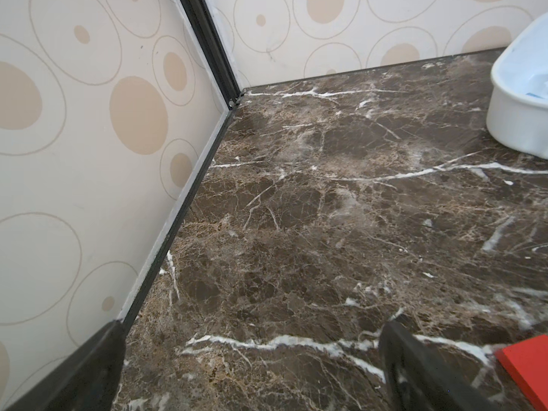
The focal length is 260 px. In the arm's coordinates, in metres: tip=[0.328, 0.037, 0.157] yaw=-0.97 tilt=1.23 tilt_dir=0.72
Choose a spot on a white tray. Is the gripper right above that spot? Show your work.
White tray: pixel (541, 58)
Spot straight below the gripper: (311, 389)
Gap right in the image ~ 0.297 m
Gap up in the image ~ 0.261 m
Image right, in the arm's axes = (cos(yaw), sin(yaw)) = (cos(-0.97), sin(-0.97)) = (0.565, -0.825)
Image up, in the arm's axes = (-sin(yaw), cos(yaw)) = (0.825, 0.565)
Move = gap right * image right + gap up * image up = 0.297 * (0.565, -0.825) + 0.261 * (0.825, 0.565) = (0.383, -0.098) m
New position = tip + move = (0.328, 0.037) + (0.383, -0.098) = (0.711, -0.061) m
Distance to move = sqrt(0.383**2 + (-0.098)**2) = 0.395 m
Lined up (within 0.02 m)? 0.395 >= 0.02, so no
